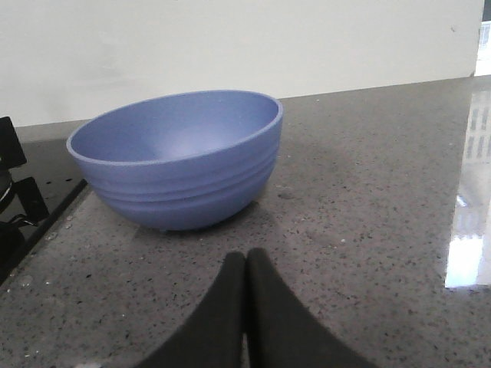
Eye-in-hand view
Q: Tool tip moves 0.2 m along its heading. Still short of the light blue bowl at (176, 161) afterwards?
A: No.
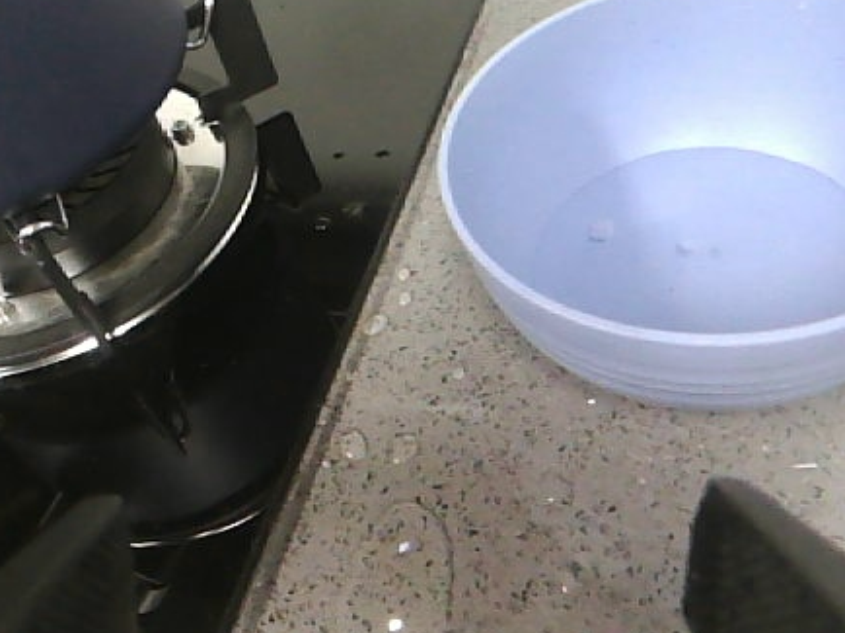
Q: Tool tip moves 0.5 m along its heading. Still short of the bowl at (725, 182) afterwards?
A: No.
